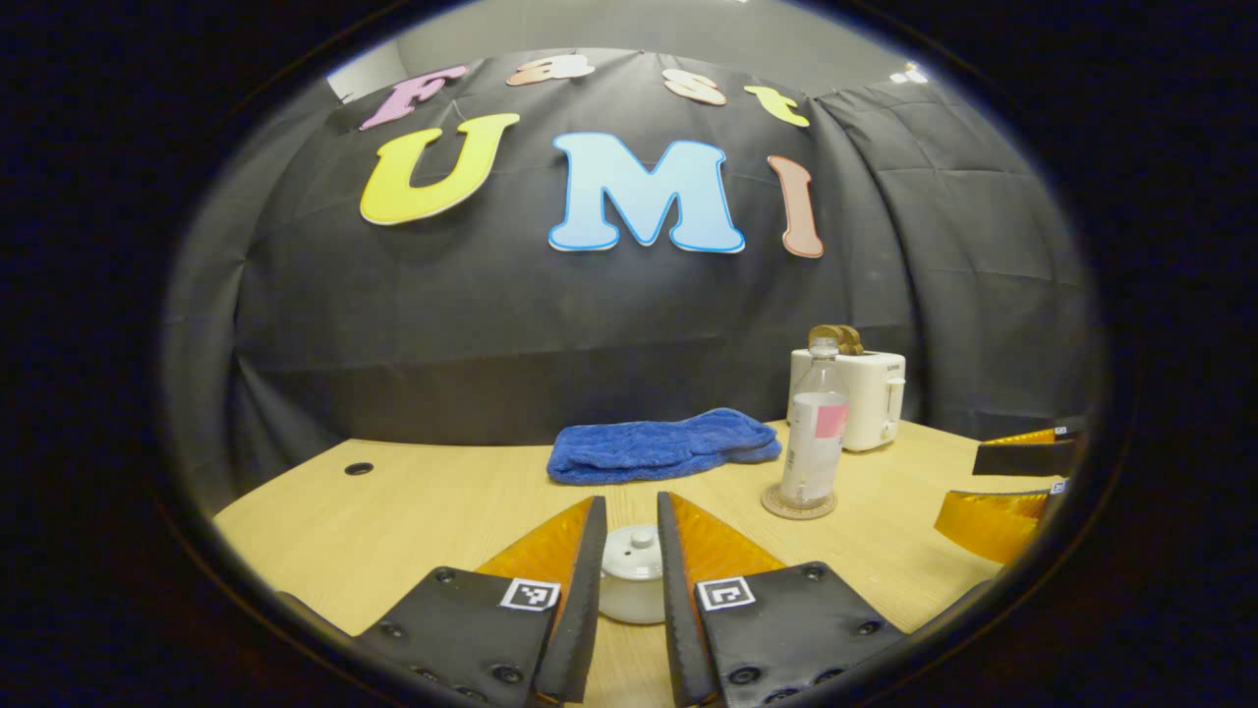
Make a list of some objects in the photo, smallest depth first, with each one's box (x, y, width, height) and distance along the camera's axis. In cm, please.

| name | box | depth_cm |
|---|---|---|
| clear plastic bottle | [778, 337, 70, 172] | 26.6 |
| round cork coaster | [761, 484, 74, 36] | 31.3 |
| white toaster | [787, 349, 119, 102] | 36.3 |
| blue towel | [547, 408, 234, 77] | 44.4 |
| colorful letter cutout | [549, 133, 196, 120] | 54.1 |
| colorful letter cutout | [768, 155, 56, 104] | 60.3 |

